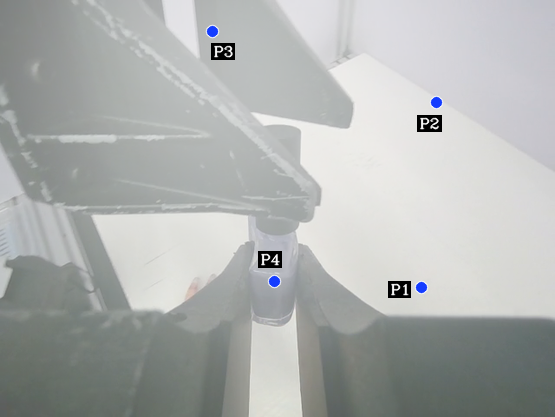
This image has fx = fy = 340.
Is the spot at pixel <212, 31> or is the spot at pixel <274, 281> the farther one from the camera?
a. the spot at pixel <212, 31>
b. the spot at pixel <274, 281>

a

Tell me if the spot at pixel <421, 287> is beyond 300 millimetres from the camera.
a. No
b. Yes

b

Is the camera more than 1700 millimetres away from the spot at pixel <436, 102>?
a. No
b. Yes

a

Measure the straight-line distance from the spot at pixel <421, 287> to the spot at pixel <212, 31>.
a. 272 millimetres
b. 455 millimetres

b

